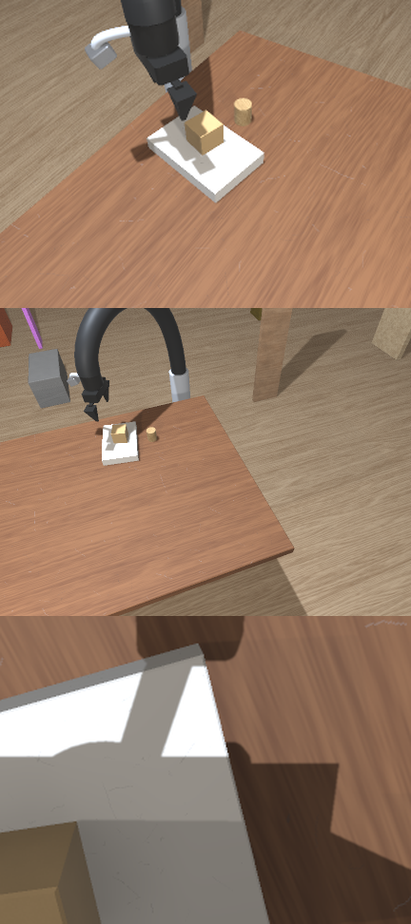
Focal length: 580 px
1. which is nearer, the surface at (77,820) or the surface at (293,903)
The surface at (77,820) is closer to the camera.
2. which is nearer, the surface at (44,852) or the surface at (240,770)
The surface at (44,852) is closer to the camera.
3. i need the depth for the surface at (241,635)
Roughly 22.2cm.
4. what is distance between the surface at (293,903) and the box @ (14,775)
That's roughly 13.8cm.
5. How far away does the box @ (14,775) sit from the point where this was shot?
Depth: 20.4cm.
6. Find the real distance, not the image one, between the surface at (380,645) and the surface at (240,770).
It comes to 7.1cm.
